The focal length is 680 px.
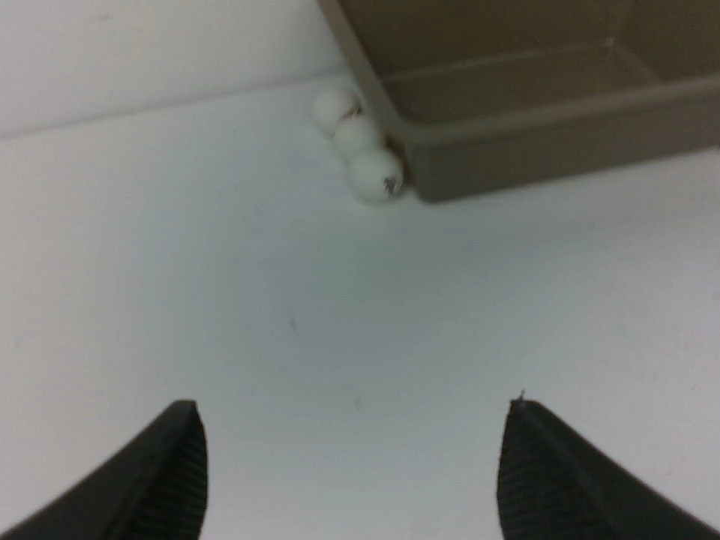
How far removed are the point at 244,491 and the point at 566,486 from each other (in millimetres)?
284

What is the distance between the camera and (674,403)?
1.274 feet

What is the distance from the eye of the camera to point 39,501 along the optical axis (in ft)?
1.117

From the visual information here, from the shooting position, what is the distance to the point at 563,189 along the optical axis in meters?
0.517

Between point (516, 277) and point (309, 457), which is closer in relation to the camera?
point (309, 457)

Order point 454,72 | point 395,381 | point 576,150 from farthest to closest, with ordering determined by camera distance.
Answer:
point 454,72 → point 576,150 → point 395,381

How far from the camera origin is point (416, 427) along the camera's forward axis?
37.4 cm

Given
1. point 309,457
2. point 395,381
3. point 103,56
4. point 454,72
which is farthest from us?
point 454,72

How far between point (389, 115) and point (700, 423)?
246 mm

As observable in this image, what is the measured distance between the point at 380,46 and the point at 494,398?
0.311m

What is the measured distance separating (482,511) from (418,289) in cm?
15.1

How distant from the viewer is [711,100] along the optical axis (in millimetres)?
443

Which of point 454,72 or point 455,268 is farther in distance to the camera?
point 454,72

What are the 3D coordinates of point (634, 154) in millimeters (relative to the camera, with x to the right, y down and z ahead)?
(190, -80, 478)

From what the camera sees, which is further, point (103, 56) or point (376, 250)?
point (103, 56)

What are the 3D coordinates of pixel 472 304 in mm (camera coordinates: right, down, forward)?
(72, 22, 436)

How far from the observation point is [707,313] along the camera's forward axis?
0.435m

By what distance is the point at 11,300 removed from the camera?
430 mm

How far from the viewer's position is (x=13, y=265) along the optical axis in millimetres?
451

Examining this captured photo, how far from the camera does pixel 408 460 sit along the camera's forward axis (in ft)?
1.183

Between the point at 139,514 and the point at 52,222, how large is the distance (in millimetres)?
448

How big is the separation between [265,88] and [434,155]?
0.235 meters

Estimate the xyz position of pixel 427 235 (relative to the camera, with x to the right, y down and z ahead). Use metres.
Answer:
(0.048, -0.025, 0.481)
